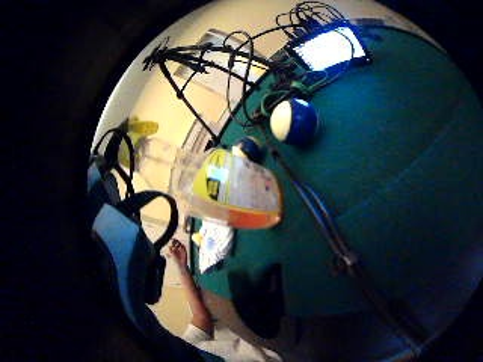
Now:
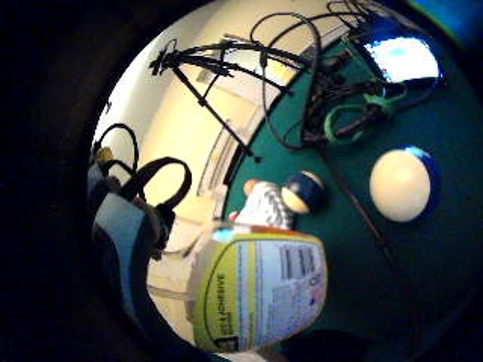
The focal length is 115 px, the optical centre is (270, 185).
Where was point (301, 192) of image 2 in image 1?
[243, 147]
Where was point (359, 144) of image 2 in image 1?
hidden
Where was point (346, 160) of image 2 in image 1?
hidden
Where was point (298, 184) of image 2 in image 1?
[241, 143]
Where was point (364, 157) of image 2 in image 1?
hidden
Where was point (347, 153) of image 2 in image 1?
hidden
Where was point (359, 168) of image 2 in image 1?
hidden
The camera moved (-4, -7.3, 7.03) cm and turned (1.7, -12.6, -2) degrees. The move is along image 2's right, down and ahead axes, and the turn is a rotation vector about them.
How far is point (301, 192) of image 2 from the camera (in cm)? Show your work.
Same point in image 1: (243, 147)
Lens distortion: small
With the camera's turn undone = (243, 147) rotated by (-1.7, 12.6, 2) degrees = (270, 151)
Disparity in y = 151 − 192 = -41 px
Pixels from centre = 151 − 185 = -34 px
Depth = (focal length × move down − pixels from centre × move ahead) ÷ disparity = (115 × (-7.3) − (-34) × 7.03) ÷ (-41) = (-839.5 − (-239.02)) ÷ (-41) = -600.48 ÷ (-41) = 14.6 cm
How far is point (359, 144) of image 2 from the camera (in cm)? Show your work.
Same point in image 1: hidden, so can't triangulate
Depth by eye ≈ 12.5 cm
